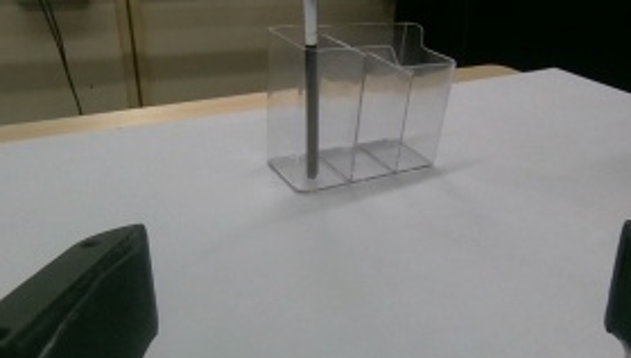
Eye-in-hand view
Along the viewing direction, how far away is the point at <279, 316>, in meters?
It's 0.238 meters away.
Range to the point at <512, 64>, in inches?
It's about 54.7 inches away.
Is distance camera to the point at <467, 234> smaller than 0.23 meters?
nope
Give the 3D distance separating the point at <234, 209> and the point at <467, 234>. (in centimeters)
approx 15.2 centimeters
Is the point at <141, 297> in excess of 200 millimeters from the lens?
nope
